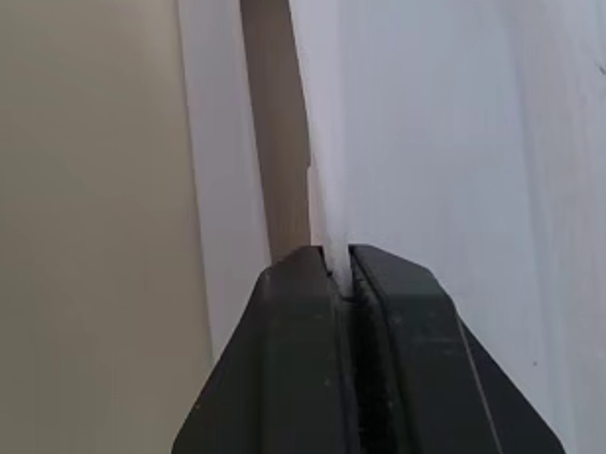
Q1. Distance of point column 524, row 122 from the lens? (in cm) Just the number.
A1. 15.6

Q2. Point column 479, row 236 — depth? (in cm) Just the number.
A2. 14.6

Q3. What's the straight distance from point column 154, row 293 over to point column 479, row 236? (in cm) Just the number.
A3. 6.2

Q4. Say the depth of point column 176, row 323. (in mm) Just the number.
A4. 148

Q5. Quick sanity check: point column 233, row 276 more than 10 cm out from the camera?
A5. Yes

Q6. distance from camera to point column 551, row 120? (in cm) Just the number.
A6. 15.9

